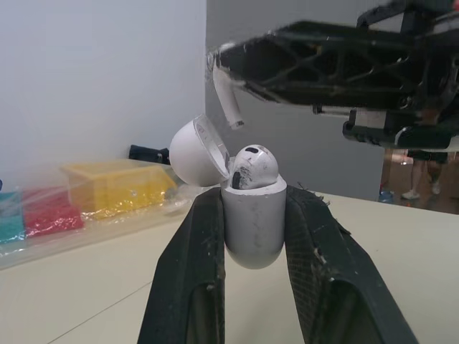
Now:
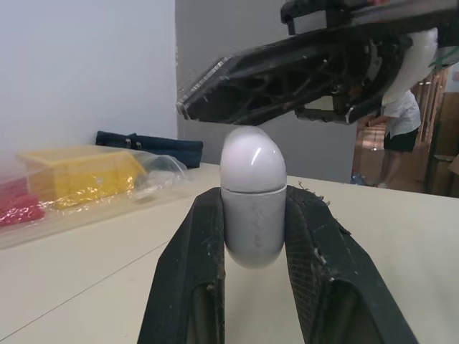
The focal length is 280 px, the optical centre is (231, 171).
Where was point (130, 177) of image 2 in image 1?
[162, 191]
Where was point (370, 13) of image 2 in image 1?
moved
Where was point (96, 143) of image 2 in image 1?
[129, 157]
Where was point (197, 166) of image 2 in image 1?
hidden
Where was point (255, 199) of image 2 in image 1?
moved
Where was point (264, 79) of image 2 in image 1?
moved
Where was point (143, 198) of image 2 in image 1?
[173, 211]
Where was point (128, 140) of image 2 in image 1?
[160, 155]
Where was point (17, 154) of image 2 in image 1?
[62, 167]
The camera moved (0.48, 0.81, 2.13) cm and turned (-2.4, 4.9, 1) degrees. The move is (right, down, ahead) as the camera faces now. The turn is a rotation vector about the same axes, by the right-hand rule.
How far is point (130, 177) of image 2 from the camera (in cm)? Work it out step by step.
Same point in image 1: (162, 191)
Lens distortion: small
Without the rotation = (162, 191) rotated by (2.4, -4.9, -1) degrees = (136, 181)
Disparity in x = 136 − 130 = 6 px, too small to triangulate
Depth by eye ≈ 52.5 cm
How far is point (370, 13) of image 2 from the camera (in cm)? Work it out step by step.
Same point in image 1: it moved, so can't triangulate
Depth by eye ≈ 11.2 cm
